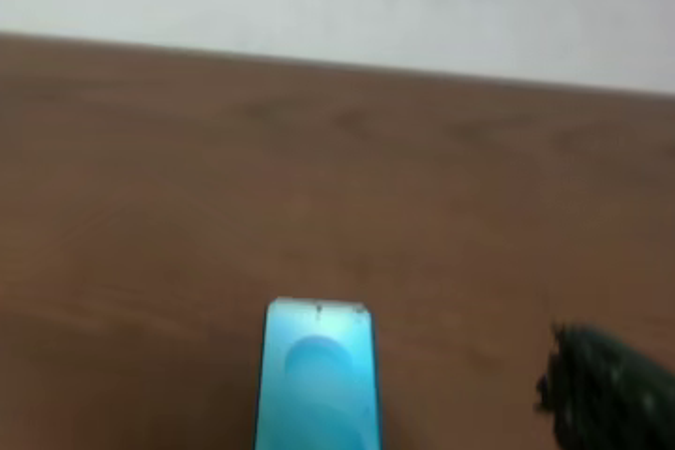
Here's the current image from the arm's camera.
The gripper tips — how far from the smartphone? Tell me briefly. Around 27.7 centimetres, I'd say.
